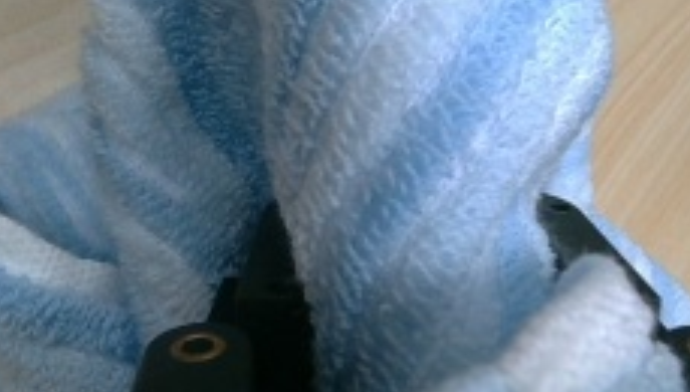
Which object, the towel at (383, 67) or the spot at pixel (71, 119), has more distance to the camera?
The spot at pixel (71, 119).
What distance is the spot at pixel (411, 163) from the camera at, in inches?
2.9 in.
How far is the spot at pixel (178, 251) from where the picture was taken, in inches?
4.1 in.
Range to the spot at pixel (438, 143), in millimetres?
73 mm.
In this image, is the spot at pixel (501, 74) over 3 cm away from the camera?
Yes.
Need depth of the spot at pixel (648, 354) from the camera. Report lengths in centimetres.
6.9 cm.
